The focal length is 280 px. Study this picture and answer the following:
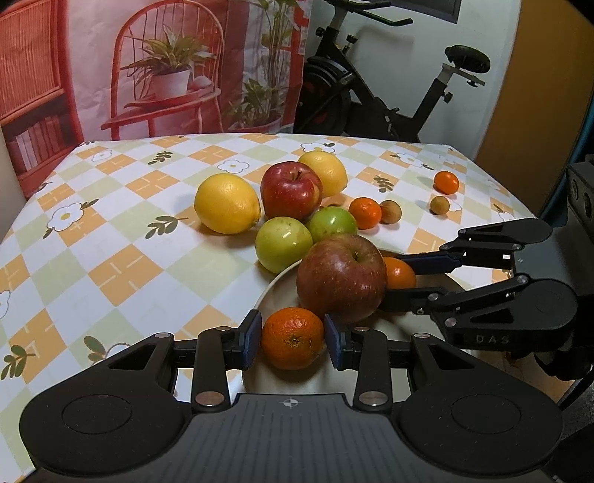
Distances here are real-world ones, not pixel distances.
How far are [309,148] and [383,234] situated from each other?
8.90 inches

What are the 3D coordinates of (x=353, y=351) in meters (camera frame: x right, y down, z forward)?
(0.024, 0.039, 0.103)

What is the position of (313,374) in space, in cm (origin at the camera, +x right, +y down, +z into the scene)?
(1.5, 8.1, 17.1)

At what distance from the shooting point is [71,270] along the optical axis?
0.206 meters

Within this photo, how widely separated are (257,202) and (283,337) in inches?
5.65

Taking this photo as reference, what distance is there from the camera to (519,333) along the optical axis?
105 mm

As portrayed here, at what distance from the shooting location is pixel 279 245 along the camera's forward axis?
213 millimetres

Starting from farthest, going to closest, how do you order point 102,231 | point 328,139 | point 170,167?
point 328,139
point 170,167
point 102,231

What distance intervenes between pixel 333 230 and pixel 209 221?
10.9 centimetres

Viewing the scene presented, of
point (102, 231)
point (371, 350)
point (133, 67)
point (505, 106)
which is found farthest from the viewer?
point (505, 106)

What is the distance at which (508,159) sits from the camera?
0.677 m

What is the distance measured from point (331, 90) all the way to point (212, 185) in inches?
48.49

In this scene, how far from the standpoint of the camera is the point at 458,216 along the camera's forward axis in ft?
1.135

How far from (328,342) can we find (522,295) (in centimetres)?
12.1

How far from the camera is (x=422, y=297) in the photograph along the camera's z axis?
0.570 feet

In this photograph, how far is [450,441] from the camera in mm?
40

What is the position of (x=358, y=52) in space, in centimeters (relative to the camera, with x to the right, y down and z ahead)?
(37.9, -112.8, 124.8)

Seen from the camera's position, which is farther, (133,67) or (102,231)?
(133,67)

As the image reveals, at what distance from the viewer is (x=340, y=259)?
171 mm

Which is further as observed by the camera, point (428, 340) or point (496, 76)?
point (496, 76)

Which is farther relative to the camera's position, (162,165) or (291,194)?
(162,165)

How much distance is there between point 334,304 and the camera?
16.7 centimetres

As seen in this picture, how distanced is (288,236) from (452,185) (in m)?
0.312
